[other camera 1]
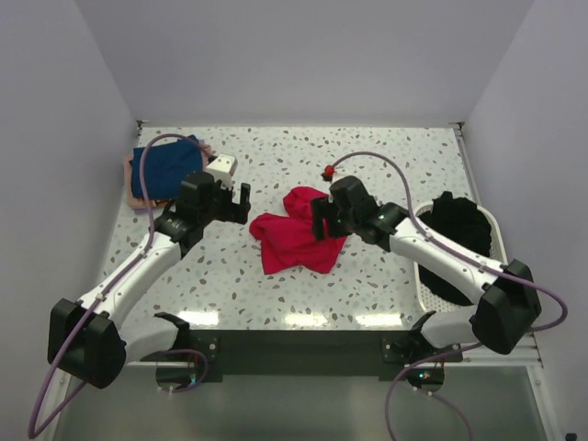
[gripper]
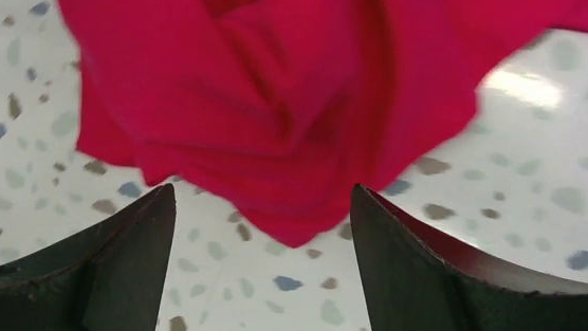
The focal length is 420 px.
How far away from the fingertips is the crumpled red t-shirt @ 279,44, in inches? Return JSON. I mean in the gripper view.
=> {"value_in": 2.7}
